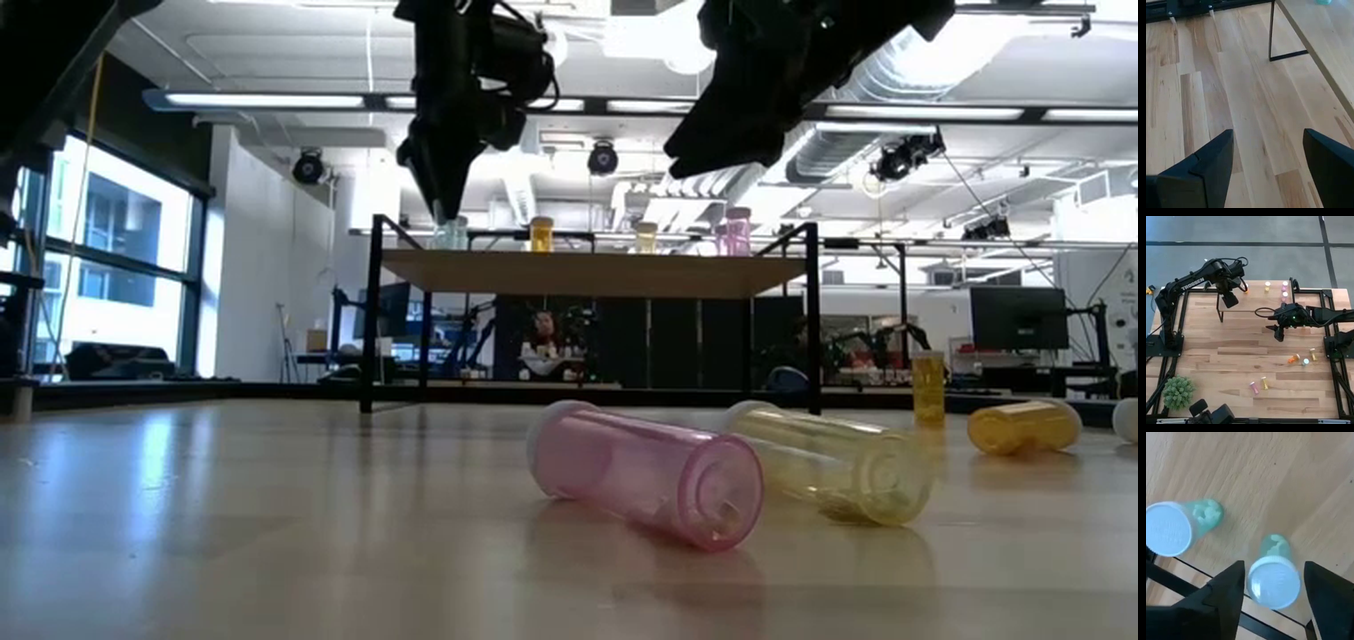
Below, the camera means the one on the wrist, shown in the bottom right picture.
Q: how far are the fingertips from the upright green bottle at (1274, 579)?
1.9 cm.
